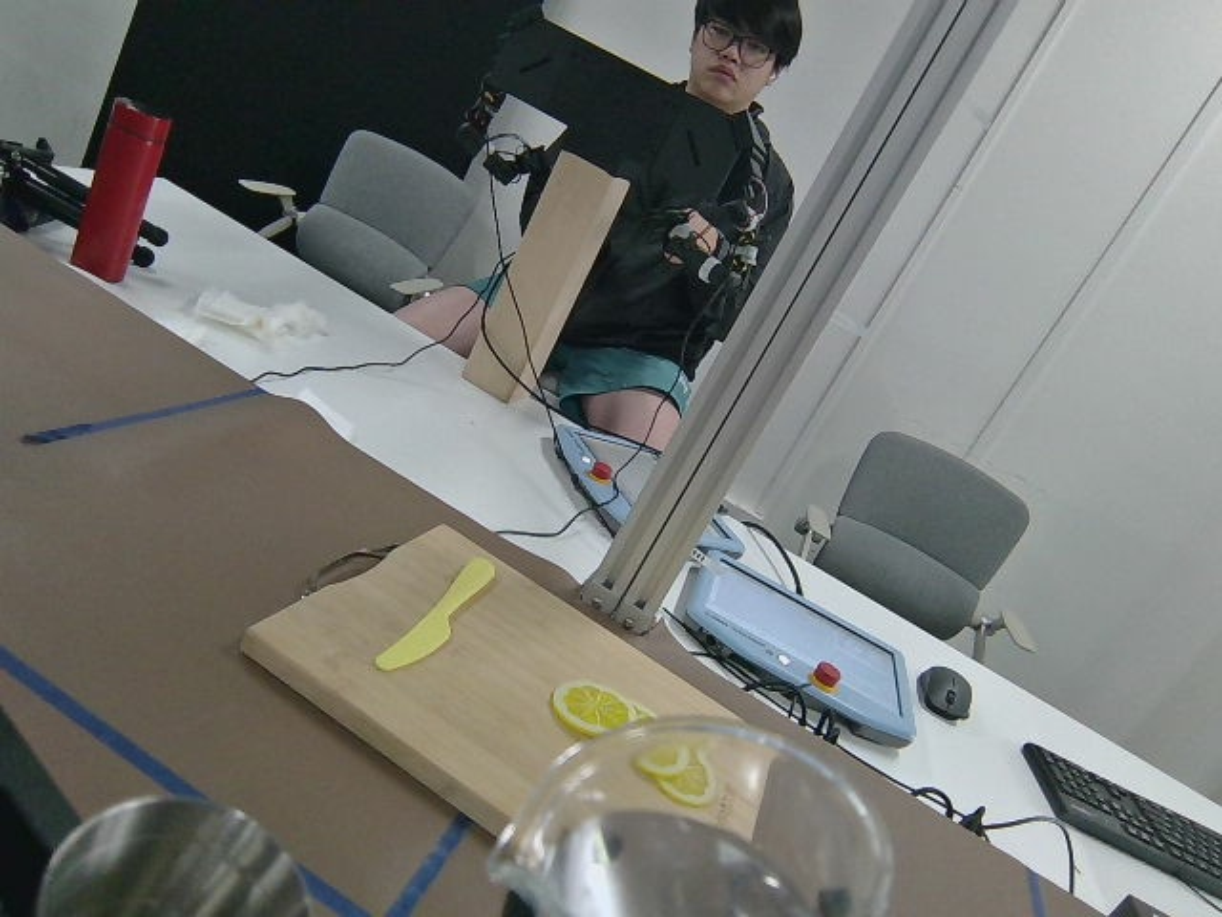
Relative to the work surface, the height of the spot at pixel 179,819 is 22.5 centimetres.
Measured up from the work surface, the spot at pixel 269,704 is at 0.0 centimetres.
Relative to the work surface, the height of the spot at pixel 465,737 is 1.7 centimetres.
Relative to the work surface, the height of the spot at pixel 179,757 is 0.0 centimetres.
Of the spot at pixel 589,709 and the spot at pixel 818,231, the spot at pixel 589,709 is lower.
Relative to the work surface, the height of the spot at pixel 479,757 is 1.7 centimetres.
